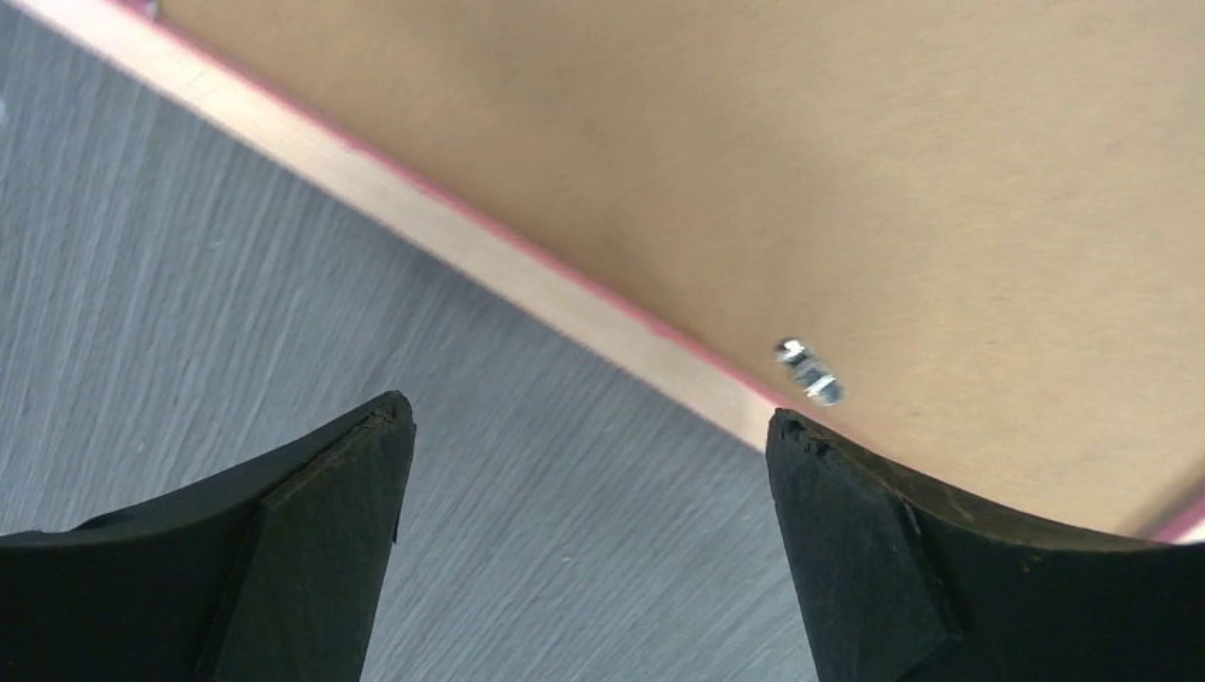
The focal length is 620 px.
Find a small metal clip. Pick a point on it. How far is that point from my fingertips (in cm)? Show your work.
Where the fingertips would meet: pixel (589, 417), depth ≈ 14.9 cm
Small metal clip: pixel (813, 377), depth ≈ 17.4 cm
Ahead = object depth − fingertip depth = 17.4 − 14.9 = 2.5 cm
Right of the fingertips ≈ 6.3 cm
Down from the fingertips ≈ -0.8 cm
Straight-line distance = √(ahead² + right² + down²) = √(2.5² + 6.3² + (-0.8)²) = 6.8 cm
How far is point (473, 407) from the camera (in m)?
0.20
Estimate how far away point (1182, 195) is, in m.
0.14
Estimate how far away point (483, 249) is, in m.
0.16
